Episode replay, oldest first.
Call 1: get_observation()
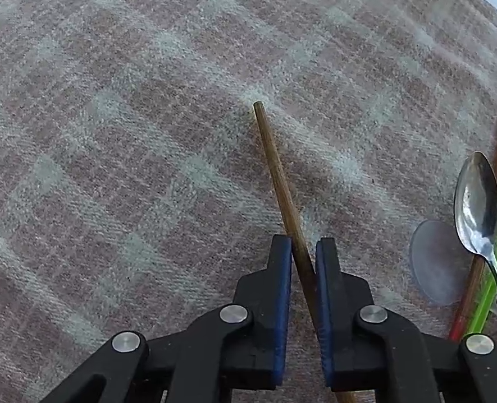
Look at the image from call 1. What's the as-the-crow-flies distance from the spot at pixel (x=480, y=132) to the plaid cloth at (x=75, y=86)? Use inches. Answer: The spot at pixel (x=480, y=132) and the plaid cloth at (x=75, y=86) are 8.5 inches apart.
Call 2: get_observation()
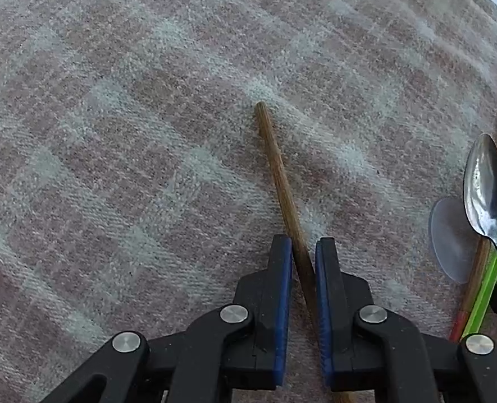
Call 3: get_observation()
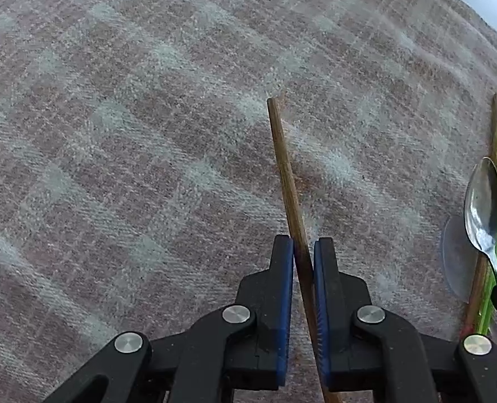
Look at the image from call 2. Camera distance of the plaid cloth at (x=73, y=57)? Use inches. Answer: In camera coordinates, the plaid cloth at (x=73, y=57) has a depth of 5.1 inches.
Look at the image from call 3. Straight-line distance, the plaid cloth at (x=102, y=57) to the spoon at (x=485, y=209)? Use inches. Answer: The straight-line distance between the plaid cloth at (x=102, y=57) and the spoon at (x=485, y=209) is 8.4 inches.
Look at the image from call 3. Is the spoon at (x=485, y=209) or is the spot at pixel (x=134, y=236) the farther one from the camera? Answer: Looking at the spoon at (x=485, y=209) and the spot at pixel (x=134, y=236), the one further back is the spoon at (x=485, y=209).
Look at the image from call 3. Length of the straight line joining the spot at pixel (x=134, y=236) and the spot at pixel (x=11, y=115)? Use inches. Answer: The distance of the spot at pixel (x=134, y=236) from the spot at pixel (x=11, y=115) is about 3.3 inches.
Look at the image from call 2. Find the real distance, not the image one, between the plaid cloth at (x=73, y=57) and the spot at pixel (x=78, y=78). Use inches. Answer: As the crow flies, the plaid cloth at (x=73, y=57) to the spot at pixel (x=78, y=78) is 0.4 inches.
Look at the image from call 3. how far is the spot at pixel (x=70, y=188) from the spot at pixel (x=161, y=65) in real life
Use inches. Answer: The spot at pixel (x=161, y=65) and the spot at pixel (x=70, y=188) sit about 2.8 inches from each other.
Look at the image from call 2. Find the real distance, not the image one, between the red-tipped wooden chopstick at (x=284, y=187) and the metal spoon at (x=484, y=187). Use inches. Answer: The segment joining the red-tipped wooden chopstick at (x=284, y=187) and the metal spoon at (x=484, y=187) has a length of 3.9 inches.
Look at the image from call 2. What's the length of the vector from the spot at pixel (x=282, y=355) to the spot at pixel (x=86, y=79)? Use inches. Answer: The distance of the spot at pixel (x=282, y=355) from the spot at pixel (x=86, y=79) is about 5.0 inches.
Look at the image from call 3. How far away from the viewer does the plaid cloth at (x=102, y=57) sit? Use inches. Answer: The plaid cloth at (x=102, y=57) sits 5.8 inches from the camera.
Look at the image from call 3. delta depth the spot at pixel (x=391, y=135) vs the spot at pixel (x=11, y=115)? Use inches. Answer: The spot at pixel (x=391, y=135) is farther from the camera than the spot at pixel (x=11, y=115) by 1.6 inches.
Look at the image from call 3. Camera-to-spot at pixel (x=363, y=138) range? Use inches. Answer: From where the picture was taken, the spot at pixel (x=363, y=138) is about 6.6 inches away.
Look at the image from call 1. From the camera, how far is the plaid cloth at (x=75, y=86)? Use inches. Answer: The camera sees the plaid cloth at (x=75, y=86) at a depth of 5.3 inches.
